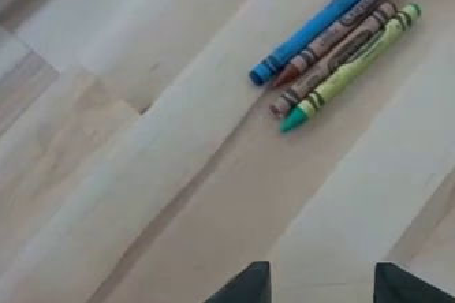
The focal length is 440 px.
Input: Is a rightward sweep from the image centre the one that risks meeting the brown crayon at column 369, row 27?
Output: yes
Input: If this photo were placed immediately to the right of another photo, would the brown crayon be closer to the join than to this photo's outer edge?
Output: no
